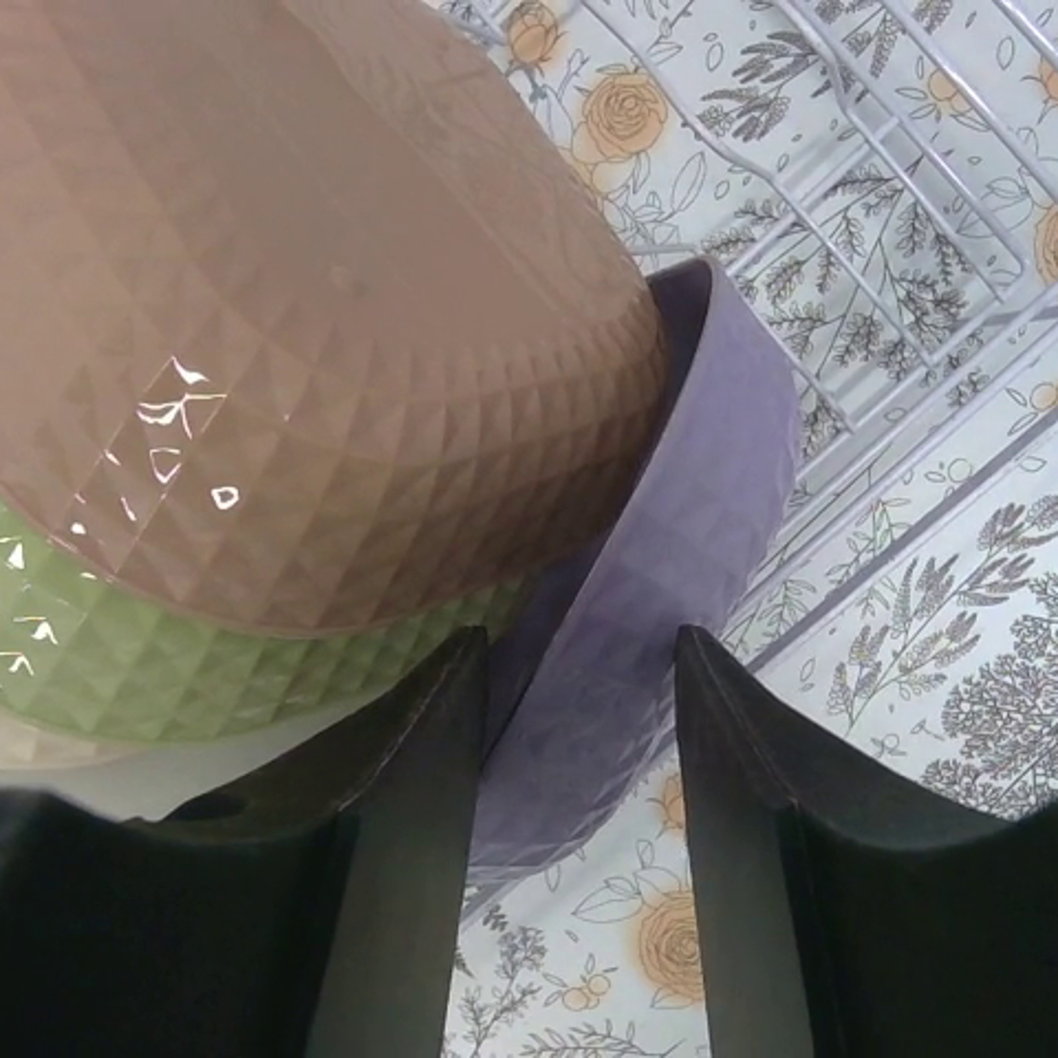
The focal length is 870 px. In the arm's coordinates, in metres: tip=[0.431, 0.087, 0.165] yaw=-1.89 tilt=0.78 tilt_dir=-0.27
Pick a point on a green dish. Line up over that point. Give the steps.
Green dish: at (18, 627)
Where the gripper would land: (581, 649)
Gap right in the picture ≈ -0.077 m
Gap up in the picture ≈ 0.009 m
Picture right, in the arm's axes = (cos(yaw), sin(yaw)) = (cos(-1.89), sin(-1.89)) = (-0.314, -0.949)
Picture up, in the arm's axes = (-sin(yaw), cos(yaw)) = (0.949, -0.314)
Move = gap right × picture right + gap up × picture up = -0.077 × (-0.314, -0.949) + 0.009 × (0.949, -0.314) = (0.033, 0.070) m
New position = tip + move = (0.431, 0.087) + (0.033, 0.070) = (0.464, 0.157) m
Distance to move = √(0.033² + 0.070²) = 0.077 m
Already lined up (within 0.02 m)? 0.077 ≥ 0.02, so no
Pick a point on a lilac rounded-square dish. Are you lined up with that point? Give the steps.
Lilac rounded-square dish: at (684, 549)
Where the gripper would land: (581, 649)
Gap right in the picture ≈ 0.017 m
Gap up in the picture ≈ 0.017 m
Picture right, in the arm's axes = (cos(yaw), sin(yaw)) = (cos(-1.89), sin(-1.89)) = (-0.314, -0.949)
Picture up, in the arm's axes = (-sin(yaw), cos(yaw)) = (0.949, -0.314)
Move = gap right × picture right + gap up × picture up = 0.017 × (-0.314, -0.949) + 0.017 × (0.949, -0.314) = (0.011, -0.021) m
New position = tip + move = (0.431, 0.087) + (0.011, -0.021) = (0.442, 0.066) m
Distance to move = √(0.011² + (-0.021)²) = 0.024 m
Lined up (within 0.02 m)? 0.024 ≥ 0.02, so no
